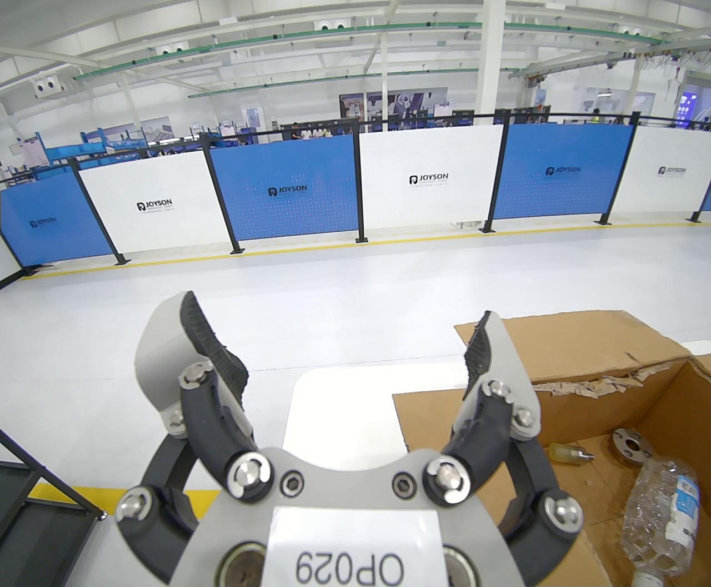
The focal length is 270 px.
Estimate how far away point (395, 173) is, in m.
2.650
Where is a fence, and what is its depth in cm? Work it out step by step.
Pixel: (440, 170)
Edges: (350, 121), (359, 241)
Apparent span = √((359 − 350)² + (241 − 121)²) = 120 px
Physical span ≈ 116.2 cm
Distance from the camera = focal length × physical span / apparent span = 270 × 116.2 / 120 = 261.4 cm
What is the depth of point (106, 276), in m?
2.649
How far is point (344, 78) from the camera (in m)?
8.035
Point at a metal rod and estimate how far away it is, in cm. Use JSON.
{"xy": [603, 220], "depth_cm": 296.9}
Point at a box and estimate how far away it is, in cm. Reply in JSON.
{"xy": [601, 372], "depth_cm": 31.1}
